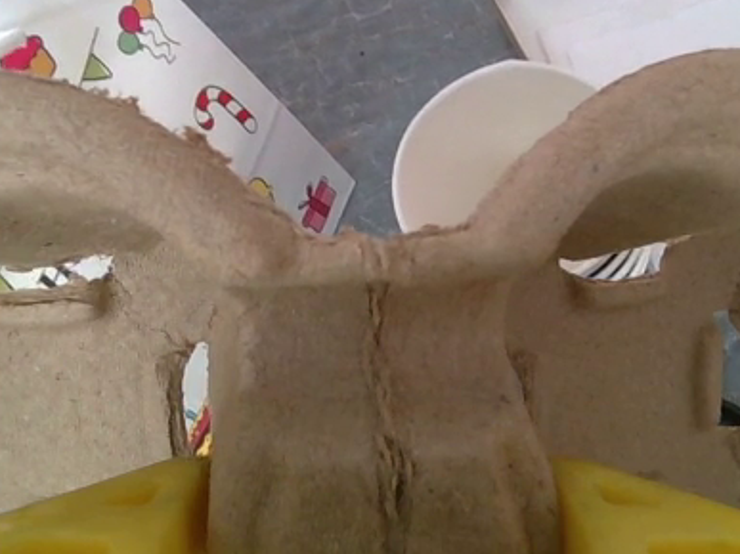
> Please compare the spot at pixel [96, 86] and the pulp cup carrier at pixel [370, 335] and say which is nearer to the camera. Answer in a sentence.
That would be the pulp cup carrier at pixel [370, 335].
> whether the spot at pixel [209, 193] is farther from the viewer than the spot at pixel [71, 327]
no
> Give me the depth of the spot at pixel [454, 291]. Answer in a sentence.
I'd say 77 mm.
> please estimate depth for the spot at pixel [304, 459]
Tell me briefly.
Roughly 76 mm from the viewpoint.
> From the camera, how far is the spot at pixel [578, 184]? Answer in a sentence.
I'd estimate 74 mm.
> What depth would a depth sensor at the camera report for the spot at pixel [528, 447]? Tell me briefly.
79 mm from the camera.
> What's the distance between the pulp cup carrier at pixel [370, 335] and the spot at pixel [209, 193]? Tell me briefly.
Looks like 21 mm.
